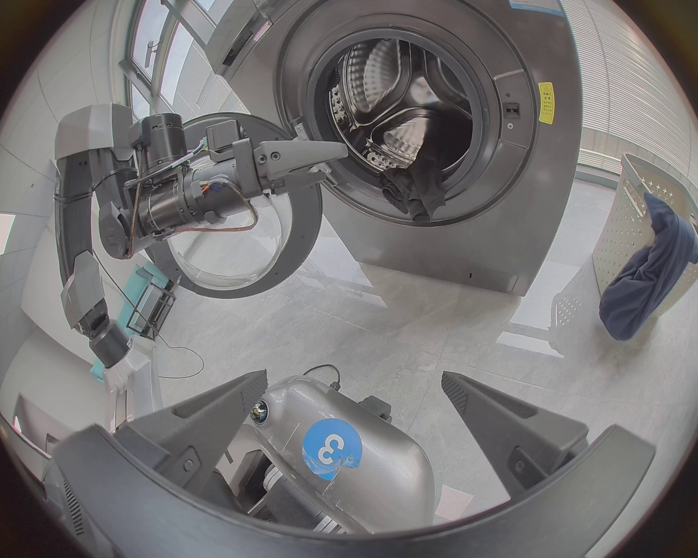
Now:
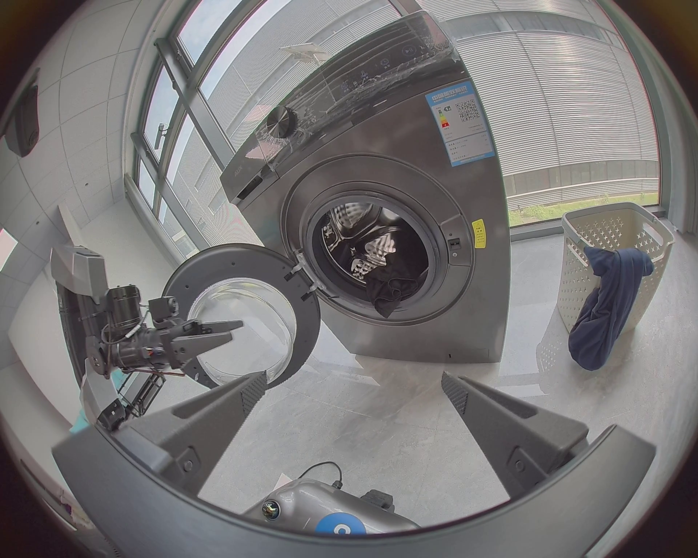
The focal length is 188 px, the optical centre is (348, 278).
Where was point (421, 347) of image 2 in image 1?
[439, 258]
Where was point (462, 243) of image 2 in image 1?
[521, 111]
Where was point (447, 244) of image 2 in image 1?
[501, 108]
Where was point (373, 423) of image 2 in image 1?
[372, 339]
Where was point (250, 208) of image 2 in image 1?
[238, 74]
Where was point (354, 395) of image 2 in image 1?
[356, 307]
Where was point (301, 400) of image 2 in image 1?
[299, 309]
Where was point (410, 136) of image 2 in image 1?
out of view
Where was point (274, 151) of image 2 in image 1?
out of view
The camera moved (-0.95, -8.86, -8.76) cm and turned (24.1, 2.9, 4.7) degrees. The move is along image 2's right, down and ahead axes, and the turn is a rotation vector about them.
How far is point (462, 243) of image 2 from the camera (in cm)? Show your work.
In image 1: (521, 111)
Lens distortion: too large to triangulate
Depth by eye ≈ 29.7 cm
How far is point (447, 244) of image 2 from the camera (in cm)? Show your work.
In image 1: (501, 108)
Lens distortion: too large to triangulate
Depth by eye ≈ 31.4 cm
